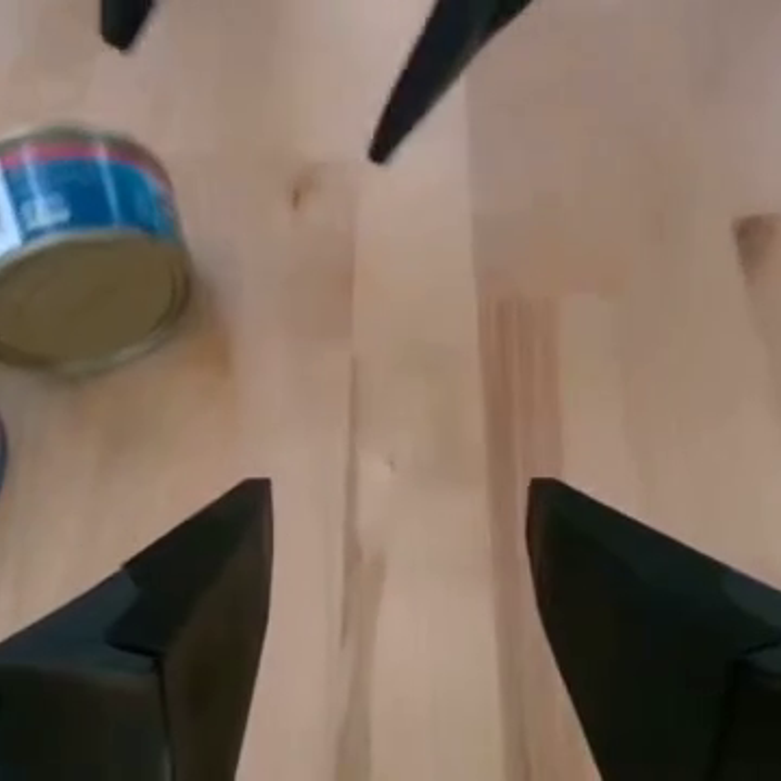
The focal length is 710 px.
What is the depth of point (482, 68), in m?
0.316
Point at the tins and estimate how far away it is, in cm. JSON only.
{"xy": [61, 244], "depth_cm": 21.1}
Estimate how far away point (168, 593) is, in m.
0.069
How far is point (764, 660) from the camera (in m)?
0.056
